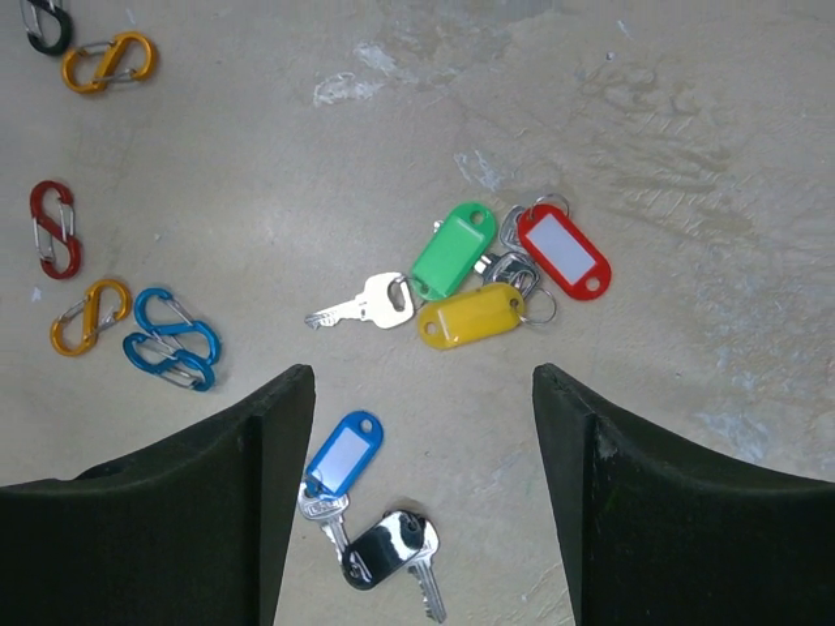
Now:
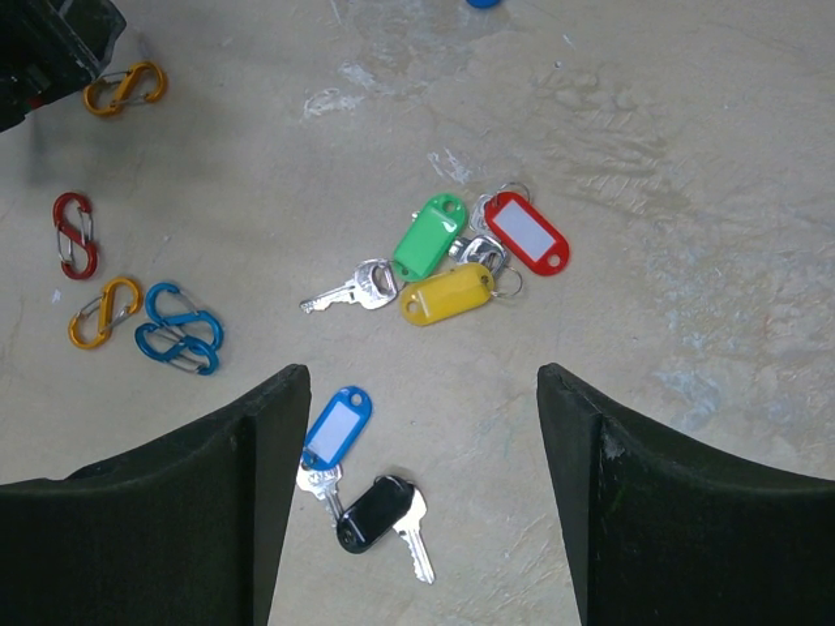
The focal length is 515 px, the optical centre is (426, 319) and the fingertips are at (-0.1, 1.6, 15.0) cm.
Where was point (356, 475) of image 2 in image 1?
[364, 506]
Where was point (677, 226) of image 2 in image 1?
[736, 251]
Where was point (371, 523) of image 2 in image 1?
[379, 558]
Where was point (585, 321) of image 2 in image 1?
[623, 353]
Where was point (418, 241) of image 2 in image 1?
[440, 255]
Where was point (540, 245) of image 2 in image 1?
[578, 266]
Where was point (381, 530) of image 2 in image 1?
[390, 566]
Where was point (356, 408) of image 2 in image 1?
[366, 435]
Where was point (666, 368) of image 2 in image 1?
[710, 409]
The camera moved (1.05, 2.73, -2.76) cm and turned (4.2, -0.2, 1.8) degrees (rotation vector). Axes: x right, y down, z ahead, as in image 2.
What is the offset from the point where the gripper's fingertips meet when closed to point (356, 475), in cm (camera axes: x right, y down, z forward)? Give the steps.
In image 1: (364, 506)
Lens distortion: small
Corrected for the turn = (364, 506) rotated by (-4.2, 0.2, -1.8) degrees = (371, 552)
Disparity in y = 552 − 475 = 77 px
Pixels from centre = 552 − 319 = 233 px
Depth = (focal length × move down − pixels from centre × move ahead) / disparity = (515 × 2.73 − 233 × (-2.76)) / 77 = (1405.95 − (-643.08)) / 77 = 2049.03 / 77 = 26.6 cm
Right of the camera = (x − centre x) × depth / focal length = (356 − 426) × 26.6 / 515 = -3.6 cm
Down from the camera = (y − centre y) × depth / focal length = (475 − 319) × 26.6 / 515 = 8.1 cm
From the fingertips = (right, down, depth) − fingertips = (-3.6, 8.1, 26.6) − (-0.1, 1.6, 15.0) = (-3.5, 6.5, 11.6) cm
Would the fingertips close on that exact spot? no
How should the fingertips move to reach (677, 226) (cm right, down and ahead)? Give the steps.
In image 1: (736, 251)
Lens distortion: small
Corrected for the turn = (736, 251) rotated by (-4.2, 0.2, -1.8) degrees = (734, 279)
Disparity in x = 734 − 677 = 57 px
Pixels from centre = 734 − 426 = 308 px
Depth = (focal length × move right − pixels from centre × move ahead) / disparity = (515 × 1.05 − 308 × (-2.76)) / 57 = (540.75 − (-850.08)) / 57 = 1390.83 / 57 = 24.4 cm
Right of the camera ≈ 12.1 cm
Down from the camera ≈ -4.5 cm
From the fingertips = (right, down, depth) − fingertips = (12.1, -4.5, 24.4) − (-0.1, 1.6, 15.0) = (12.2, -6.1, 9.4) cm
Would the fingertips close on that exact spot? no
